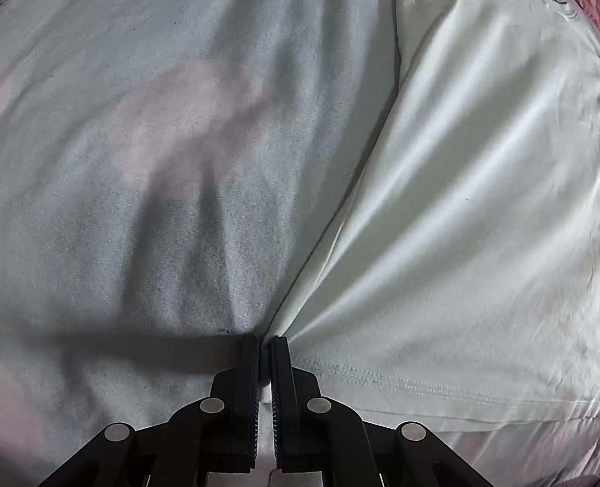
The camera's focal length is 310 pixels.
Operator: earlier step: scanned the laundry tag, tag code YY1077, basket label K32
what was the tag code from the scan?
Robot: it was YY1077
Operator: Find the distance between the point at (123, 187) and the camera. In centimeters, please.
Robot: The depth is 10.7 cm.
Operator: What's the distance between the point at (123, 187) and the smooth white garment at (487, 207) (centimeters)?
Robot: Estimated: 17.2 cm.
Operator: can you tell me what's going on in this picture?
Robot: a black two-fingered gripper is at the edge of a smooth white piece of fabric lying on a greyish cloth with faded pink spots.
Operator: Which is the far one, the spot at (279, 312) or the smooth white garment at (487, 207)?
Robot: Looks like the smooth white garment at (487, 207).
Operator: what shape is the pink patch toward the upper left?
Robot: it's roughly round.
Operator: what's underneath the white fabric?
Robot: it's on a soft grey cloth with pale pink patches.
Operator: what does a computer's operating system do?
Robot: it manages the hardware and lets other programs run.
